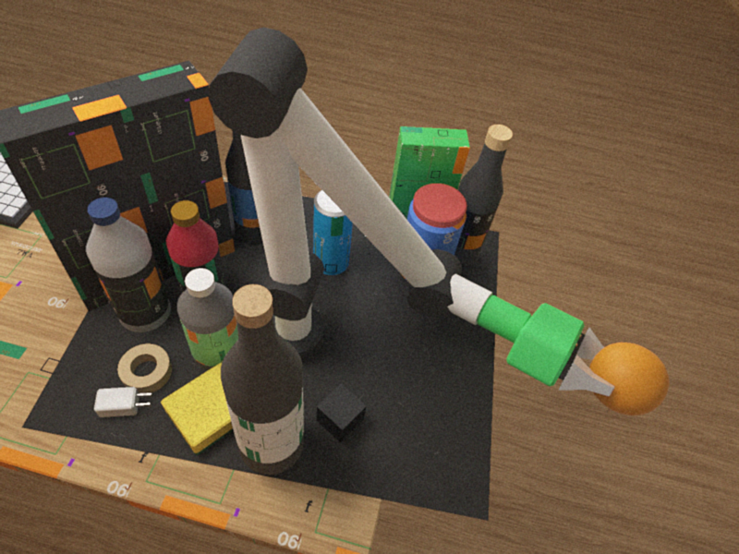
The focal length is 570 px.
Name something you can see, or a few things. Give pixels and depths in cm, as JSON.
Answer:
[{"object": "plug", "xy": [118, 402], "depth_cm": 67.1}, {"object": "block", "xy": [341, 413], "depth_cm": 66.6}, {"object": "box", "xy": [120, 159], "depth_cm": 62.4}]

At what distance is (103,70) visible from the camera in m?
2.42

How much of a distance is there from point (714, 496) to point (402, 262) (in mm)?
1404

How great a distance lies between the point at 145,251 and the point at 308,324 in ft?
0.69

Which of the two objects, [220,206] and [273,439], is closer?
[273,439]

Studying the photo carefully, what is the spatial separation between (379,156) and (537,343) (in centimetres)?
172.0

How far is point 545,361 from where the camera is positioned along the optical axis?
618 millimetres

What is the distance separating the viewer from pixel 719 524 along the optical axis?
4.903ft

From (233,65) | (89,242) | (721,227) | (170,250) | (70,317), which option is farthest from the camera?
(721,227)

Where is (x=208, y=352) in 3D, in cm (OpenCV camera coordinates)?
(-19.5, 9.1, 68.9)

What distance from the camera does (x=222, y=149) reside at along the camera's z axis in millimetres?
2189

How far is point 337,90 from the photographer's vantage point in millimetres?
2474

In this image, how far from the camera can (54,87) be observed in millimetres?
2323

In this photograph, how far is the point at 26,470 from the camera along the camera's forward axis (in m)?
0.65

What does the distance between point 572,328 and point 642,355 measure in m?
0.08

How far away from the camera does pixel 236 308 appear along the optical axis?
43.4 cm

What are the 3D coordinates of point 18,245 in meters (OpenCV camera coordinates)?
(-0.505, -0.046, 0.821)
